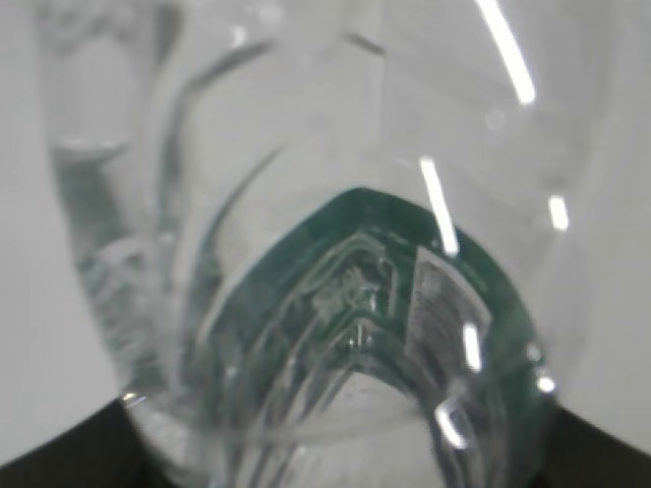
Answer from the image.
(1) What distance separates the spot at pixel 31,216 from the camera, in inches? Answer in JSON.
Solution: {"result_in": 14.3}
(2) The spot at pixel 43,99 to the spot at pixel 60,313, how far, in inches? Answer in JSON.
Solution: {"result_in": 6.1}
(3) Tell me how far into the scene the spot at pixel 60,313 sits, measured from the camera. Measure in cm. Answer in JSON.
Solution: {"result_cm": 37.2}
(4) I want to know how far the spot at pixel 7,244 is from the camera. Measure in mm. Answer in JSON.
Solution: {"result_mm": 349}
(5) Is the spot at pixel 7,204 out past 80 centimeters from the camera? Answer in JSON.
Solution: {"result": false}
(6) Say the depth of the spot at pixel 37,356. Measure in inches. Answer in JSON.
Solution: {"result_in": 14.6}
